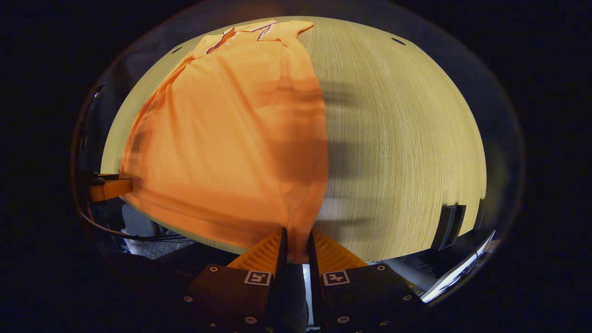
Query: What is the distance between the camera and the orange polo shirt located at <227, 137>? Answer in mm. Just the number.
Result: 150
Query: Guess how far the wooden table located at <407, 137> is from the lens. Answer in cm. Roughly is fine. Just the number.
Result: 15
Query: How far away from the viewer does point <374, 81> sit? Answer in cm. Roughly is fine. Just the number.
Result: 17
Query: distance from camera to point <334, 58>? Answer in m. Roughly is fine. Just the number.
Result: 0.18
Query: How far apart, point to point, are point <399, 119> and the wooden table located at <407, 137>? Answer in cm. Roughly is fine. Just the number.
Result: 3
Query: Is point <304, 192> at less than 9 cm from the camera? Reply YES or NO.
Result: NO.
